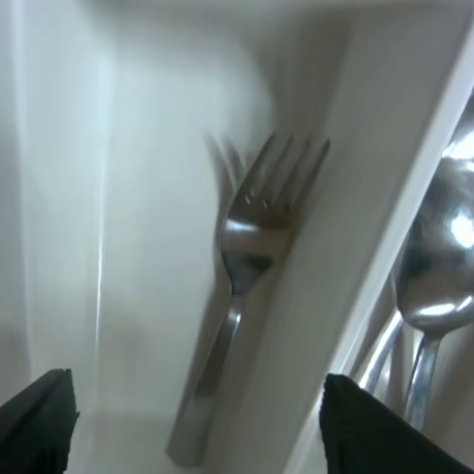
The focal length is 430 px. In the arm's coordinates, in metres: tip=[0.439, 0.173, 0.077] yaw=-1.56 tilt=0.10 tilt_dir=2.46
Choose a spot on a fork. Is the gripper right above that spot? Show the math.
Fork: at (254, 235)
Where the gripper would land: (208, 220)
Gap right in the image ≈ 0.018 m
Gap up in the image ≈ -0.003 m
Image right, in the arm's axes = (cos(yaw), sin(yaw)) = (cos(-1.56), sin(-1.56)) = (0.011, -1.000)
Image up, in the arm's axes = (-sin(yaw), cos(yaw)) = (1.000, 0.011)
Move = gap right × image right + gap up × image up = 0.018 × (0.011, -1.000) + (-0.003) × (1.000, 0.011) = (-0.003, -0.018) m
Goal = tip + move = (0.439, 0.173) + (-0.003, -0.018) = (0.436, 0.155) m
Length of the move = √((-0.003)² + (-0.018)²) = 0.018 m
Lined up (within 0.02 m)? 0.018 < 0.02, so yes
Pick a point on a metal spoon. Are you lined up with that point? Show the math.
Metal spoon: at (450, 282)
Where the gripper would land: (208, 220)
Gap right in the image ≈ 0.089 m
Gap up in the image ≈ -0.012 m
Image right, in the arm's axes = (cos(yaw), sin(yaw)) = (cos(-1.56), sin(-1.56)) = (0.011, -1.000)
Image up, in the arm's axes = (-sin(yaw), cos(yaw)) = (1.000, 0.011)
Move = gap right × image right + gap up × image up = 0.089 × (0.011, -1.000) + (-0.012) × (1.000, 0.011) = (-0.011, -0.089) m
Goal = tip + move = (0.439, 0.173) + (-0.011, -0.089) = (0.428, 0.084) m
Length of the move = √((-0.011)² + (-0.089)²) = 0.090 m
Lined up (within 0.02 m)? 0.090 ≥ 0.02, so no
